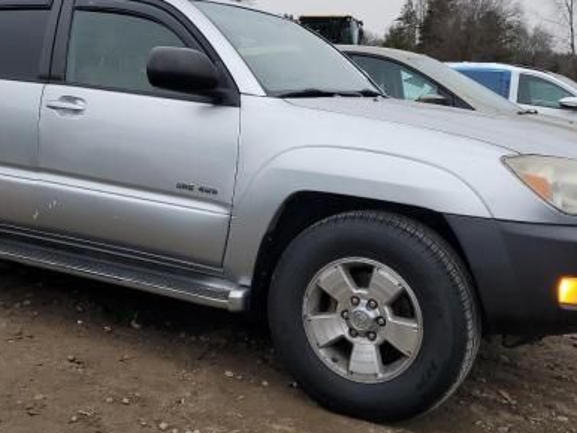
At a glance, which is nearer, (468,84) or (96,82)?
(96,82)

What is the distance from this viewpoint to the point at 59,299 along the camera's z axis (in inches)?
175

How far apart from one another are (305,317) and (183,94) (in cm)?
112

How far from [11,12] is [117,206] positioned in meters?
1.35

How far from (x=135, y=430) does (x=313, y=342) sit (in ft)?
2.54

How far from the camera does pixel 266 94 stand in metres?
3.36

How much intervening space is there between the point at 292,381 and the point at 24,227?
1.58m

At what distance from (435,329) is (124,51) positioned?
6.40 ft

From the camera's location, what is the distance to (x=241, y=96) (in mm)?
3350

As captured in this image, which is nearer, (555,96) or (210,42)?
(210,42)

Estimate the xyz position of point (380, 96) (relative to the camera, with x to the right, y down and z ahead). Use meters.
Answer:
(0.48, -0.64, 4.14)

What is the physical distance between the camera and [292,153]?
319 centimetres

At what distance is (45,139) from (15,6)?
2.81ft

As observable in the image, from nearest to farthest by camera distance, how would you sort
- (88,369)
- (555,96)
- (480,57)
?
(88,369) < (555,96) < (480,57)

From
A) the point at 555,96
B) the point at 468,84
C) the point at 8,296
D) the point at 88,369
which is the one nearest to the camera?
the point at 88,369

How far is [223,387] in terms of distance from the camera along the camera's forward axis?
3.41 meters

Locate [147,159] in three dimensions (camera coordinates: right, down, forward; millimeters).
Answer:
(-631, -257, 3449)

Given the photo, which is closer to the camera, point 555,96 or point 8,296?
point 8,296

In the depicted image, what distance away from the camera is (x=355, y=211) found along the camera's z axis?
316 cm

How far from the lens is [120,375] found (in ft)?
11.3

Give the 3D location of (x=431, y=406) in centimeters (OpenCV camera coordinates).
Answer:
(54, 72, 302)

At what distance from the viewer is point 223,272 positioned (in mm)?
3420

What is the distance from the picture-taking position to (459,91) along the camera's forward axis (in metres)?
7.23
